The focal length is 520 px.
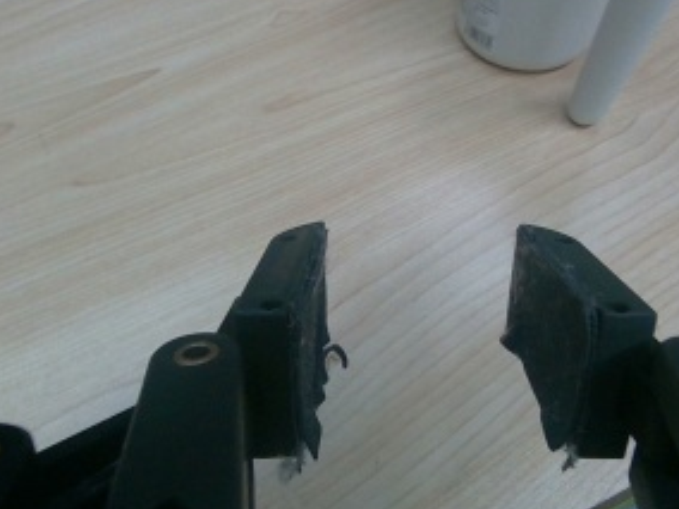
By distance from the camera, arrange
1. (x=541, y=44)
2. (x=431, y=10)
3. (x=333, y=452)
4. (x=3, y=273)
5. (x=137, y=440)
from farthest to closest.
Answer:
(x=431, y=10) > (x=541, y=44) > (x=3, y=273) > (x=333, y=452) > (x=137, y=440)

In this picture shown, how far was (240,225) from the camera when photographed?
0.22m

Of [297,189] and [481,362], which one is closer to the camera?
[481,362]

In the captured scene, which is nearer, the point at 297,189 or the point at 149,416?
the point at 149,416

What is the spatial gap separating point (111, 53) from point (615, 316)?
27.8 centimetres

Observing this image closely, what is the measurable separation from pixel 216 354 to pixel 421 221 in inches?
6.00

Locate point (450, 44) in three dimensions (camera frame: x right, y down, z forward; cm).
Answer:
(5.8, -11.0, 26.6)

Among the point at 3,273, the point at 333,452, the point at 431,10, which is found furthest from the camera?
the point at 431,10

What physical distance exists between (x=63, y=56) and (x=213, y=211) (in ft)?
0.44

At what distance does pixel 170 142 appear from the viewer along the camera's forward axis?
0.24 m

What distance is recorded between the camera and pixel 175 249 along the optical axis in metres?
0.21

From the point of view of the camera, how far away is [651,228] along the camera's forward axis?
206 mm

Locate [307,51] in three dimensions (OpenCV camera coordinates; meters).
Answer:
(-0.016, -0.104, 0.267)

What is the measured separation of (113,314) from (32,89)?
137 millimetres

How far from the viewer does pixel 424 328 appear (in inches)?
7.49

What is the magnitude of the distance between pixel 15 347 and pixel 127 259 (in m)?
0.05

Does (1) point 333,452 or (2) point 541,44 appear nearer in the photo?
(1) point 333,452

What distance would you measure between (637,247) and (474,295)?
0.236 ft

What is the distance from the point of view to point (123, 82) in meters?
0.26

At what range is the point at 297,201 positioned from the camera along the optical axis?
0.22 meters

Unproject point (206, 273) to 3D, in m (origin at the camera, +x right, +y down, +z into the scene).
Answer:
(-0.051, 0.007, 0.206)

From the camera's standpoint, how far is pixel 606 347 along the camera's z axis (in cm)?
7.3

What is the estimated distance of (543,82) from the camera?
249 millimetres
